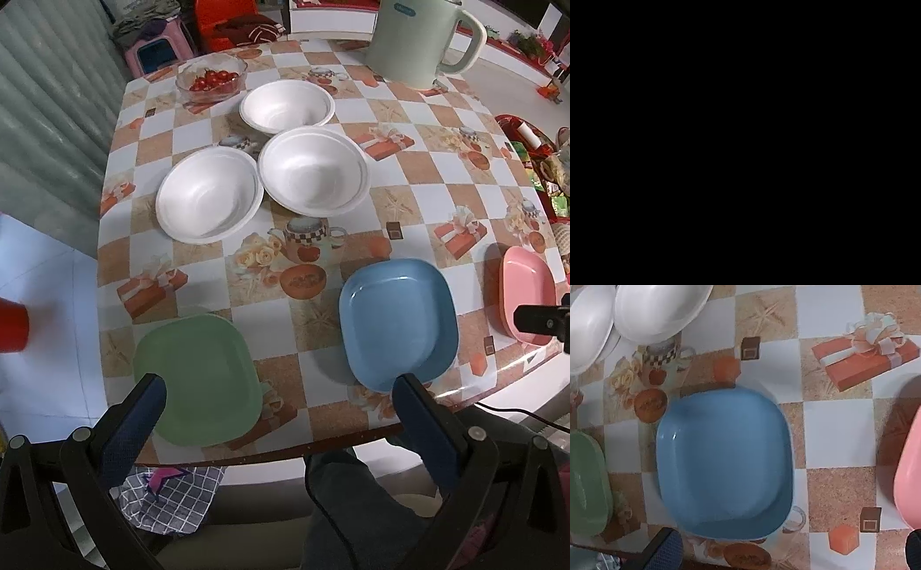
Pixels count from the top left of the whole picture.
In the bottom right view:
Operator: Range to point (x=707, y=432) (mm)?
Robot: 258
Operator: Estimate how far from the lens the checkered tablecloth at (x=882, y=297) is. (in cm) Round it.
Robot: 21
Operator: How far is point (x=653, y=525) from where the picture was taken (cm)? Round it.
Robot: 29
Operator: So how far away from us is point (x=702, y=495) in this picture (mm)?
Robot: 270
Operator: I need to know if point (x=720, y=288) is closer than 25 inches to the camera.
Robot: yep
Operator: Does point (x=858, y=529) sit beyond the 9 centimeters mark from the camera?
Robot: yep
